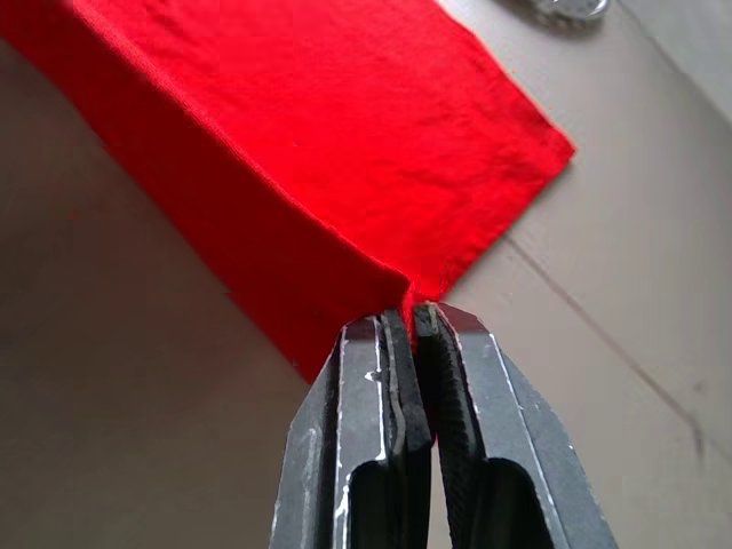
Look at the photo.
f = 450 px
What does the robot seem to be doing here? It seems to be gripping a piece of fabric by its edge, perhaps to fold or move it.
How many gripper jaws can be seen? Two jaws
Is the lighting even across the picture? No, the left side is in shadow while the right side is brighter.
Work out how far the cloth at (x=299, y=125) is from the camera's viewpoint. The cloth at (x=299, y=125) sits about 23.7 cm away.
